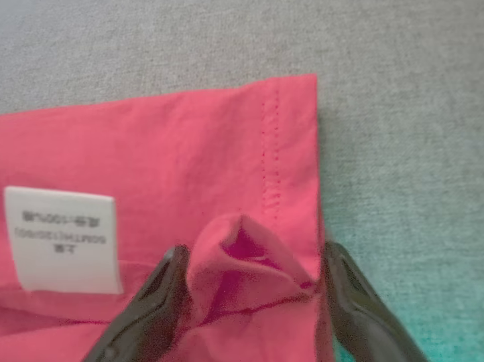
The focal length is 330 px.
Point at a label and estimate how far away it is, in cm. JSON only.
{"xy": [60, 222], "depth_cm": 8.1}
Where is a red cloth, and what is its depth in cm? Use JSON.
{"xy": [200, 156], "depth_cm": 10.6}
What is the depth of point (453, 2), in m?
0.131
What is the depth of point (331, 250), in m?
0.095
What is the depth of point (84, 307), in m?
0.098
